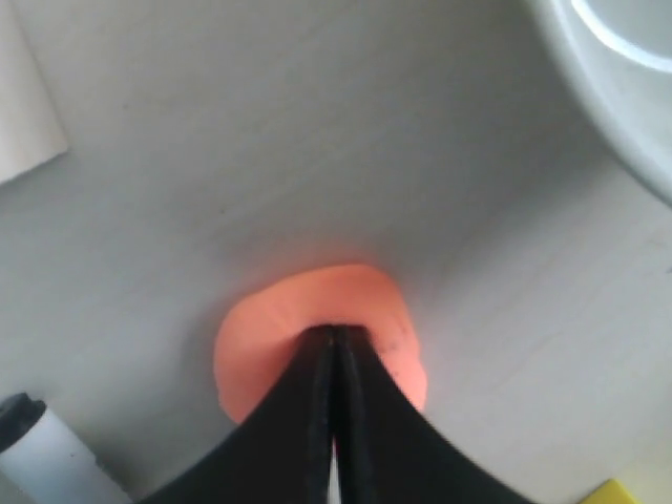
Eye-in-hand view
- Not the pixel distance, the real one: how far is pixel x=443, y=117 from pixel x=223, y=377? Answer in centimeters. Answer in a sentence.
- A straight line from pixel x=443, y=117 to pixel x=223, y=377 would be 7.0 centimeters long.
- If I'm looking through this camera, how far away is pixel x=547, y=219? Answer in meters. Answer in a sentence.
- Along the camera's viewing axis, pixel x=547, y=219 is 0.111 meters out.
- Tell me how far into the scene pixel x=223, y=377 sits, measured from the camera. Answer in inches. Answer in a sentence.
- The camera is separated from pixel x=223, y=377 by 4.3 inches.
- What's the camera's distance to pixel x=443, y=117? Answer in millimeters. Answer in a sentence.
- Pixel x=443, y=117 has a depth from the camera of 101 millimeters.
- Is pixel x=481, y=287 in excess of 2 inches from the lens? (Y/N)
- Y.
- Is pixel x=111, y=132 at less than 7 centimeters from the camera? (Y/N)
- N.
